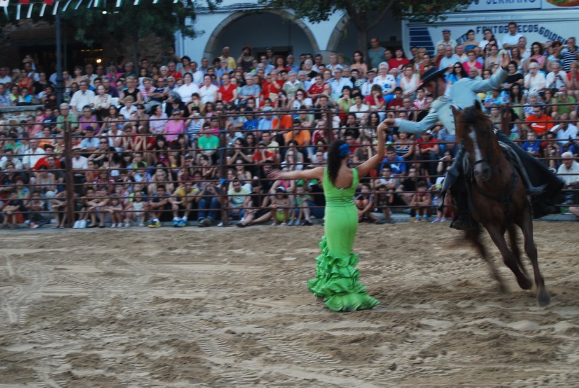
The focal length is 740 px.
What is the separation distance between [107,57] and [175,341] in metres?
19.0

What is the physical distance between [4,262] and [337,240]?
5.90m

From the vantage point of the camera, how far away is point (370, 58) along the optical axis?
18186 mm

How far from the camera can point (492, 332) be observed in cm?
626

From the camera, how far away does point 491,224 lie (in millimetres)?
7413

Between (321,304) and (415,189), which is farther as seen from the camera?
(415,189)

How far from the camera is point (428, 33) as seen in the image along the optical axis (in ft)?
60.5

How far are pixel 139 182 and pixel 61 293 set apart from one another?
542 centimetres

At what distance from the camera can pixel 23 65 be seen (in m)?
24.8

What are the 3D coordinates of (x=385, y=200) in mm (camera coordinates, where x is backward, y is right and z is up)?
(-13459, 1740, -109)

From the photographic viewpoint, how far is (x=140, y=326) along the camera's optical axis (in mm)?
7109

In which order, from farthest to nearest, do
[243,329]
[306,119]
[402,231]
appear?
[306,119] > [402,231] > [243,329]

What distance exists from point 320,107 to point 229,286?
22.1 ft

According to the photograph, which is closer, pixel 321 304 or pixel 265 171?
pixel 321 304

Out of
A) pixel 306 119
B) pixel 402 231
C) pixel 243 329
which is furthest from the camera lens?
pixel 306 119

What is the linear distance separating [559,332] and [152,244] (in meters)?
7.29

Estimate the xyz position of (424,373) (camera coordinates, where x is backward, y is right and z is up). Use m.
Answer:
(-5.42, 0.99, -1.31)

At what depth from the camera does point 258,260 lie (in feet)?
33.8

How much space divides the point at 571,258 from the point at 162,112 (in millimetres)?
9590

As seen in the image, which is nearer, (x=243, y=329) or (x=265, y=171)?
(x=243, y=329)

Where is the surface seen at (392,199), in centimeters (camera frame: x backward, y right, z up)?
(-1357, 188, -10)

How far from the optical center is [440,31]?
1836 centimetres

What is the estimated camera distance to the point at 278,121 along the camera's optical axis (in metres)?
14.5
